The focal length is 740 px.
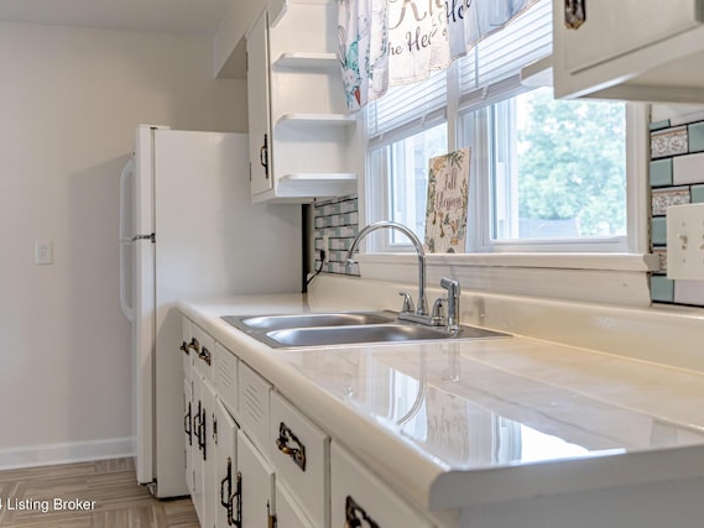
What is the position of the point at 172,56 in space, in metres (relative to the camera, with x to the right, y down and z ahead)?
(-0.94, -1.09, 3.89)

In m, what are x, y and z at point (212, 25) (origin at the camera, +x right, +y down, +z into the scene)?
(-0.71, -1.21, 3.76)

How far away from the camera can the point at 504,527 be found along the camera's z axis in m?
0.69

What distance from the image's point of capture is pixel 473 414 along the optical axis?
34.1 inches

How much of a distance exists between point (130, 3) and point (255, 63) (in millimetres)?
859

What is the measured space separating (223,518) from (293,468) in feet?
2.97

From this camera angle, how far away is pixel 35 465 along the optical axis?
12.0 feet

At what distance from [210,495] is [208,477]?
0.06m

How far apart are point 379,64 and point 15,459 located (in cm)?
273

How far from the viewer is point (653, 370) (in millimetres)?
1133

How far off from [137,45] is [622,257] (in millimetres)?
3177

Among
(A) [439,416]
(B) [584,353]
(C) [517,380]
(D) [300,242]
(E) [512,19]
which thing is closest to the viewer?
(A) [439,416]

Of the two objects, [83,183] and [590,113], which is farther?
[83,183]

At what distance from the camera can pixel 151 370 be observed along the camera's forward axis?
313 centimetres

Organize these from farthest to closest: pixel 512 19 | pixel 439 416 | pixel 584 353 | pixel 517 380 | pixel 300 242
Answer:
1. pixel 300 242
2. pixel 512 19
3. pixel 584 353
4. pixel 517 380
5. pixel 439 416

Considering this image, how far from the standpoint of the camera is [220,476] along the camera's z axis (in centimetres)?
208

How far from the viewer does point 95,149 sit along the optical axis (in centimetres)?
378

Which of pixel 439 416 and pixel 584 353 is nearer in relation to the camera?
pixel 439 416

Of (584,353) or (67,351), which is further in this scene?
(67,351)

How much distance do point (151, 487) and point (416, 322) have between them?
1815mm

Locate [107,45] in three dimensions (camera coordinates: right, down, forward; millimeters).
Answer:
(-1253, -1120, 3788)

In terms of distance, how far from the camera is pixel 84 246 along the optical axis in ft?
12.4

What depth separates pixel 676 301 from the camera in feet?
3.97
